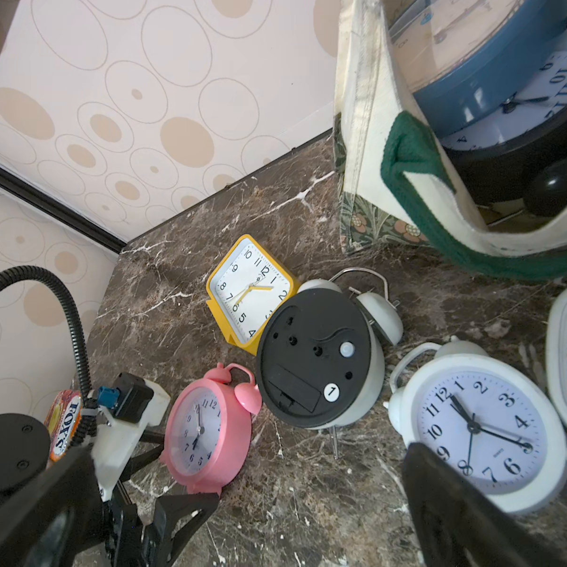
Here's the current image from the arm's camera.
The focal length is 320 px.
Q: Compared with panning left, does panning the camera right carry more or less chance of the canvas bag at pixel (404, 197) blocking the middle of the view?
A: More
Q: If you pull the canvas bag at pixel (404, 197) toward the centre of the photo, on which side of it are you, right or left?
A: Left
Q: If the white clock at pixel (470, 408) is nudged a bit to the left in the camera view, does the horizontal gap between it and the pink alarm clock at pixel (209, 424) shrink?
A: Yes
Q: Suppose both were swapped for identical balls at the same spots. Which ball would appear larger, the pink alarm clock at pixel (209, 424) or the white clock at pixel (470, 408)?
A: The white clock
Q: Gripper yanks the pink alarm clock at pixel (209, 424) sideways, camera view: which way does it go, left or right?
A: Right
